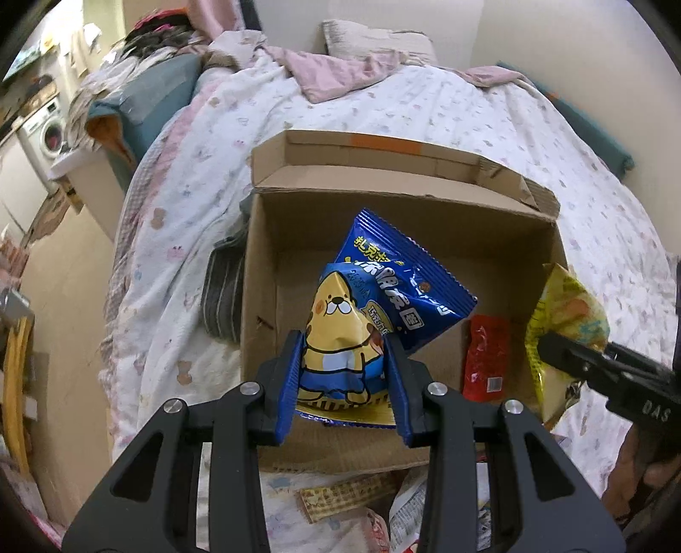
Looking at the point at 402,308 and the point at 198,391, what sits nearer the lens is the point at 402,308.
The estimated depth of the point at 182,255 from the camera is 27.9 cm.
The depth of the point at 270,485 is 16.5 cm.
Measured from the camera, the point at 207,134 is 33.2 cm away.
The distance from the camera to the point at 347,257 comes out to 12.6 cm.
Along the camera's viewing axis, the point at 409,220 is 20.9 cm out.
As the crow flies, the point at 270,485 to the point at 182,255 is 26.9 cm.
